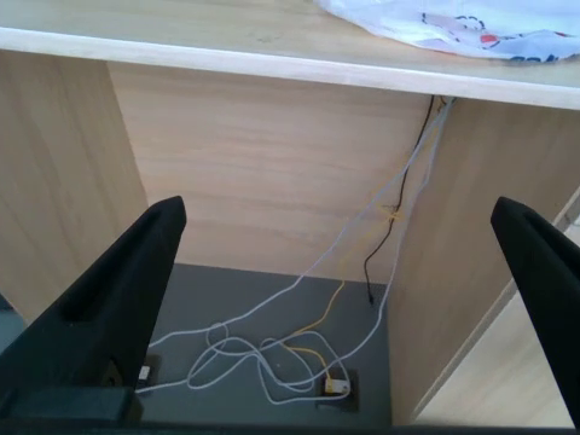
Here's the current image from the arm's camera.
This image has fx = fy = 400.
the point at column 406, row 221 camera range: 1105 mm.
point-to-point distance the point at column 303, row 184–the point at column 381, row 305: 470 mm.
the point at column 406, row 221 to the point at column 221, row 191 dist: 521 mm.
